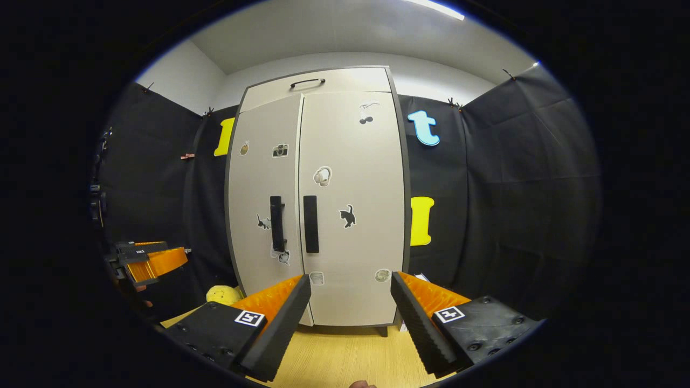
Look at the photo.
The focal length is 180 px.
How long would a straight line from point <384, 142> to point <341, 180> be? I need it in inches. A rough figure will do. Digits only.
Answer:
6
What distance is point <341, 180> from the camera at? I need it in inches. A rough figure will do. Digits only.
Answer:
16
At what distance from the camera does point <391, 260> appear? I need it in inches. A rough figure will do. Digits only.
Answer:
15
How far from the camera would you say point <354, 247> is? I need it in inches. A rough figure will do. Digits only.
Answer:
16
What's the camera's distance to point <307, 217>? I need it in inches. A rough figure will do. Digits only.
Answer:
16
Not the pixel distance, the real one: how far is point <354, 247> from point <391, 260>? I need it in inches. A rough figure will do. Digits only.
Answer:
4
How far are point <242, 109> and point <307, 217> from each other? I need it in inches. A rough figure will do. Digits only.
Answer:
19
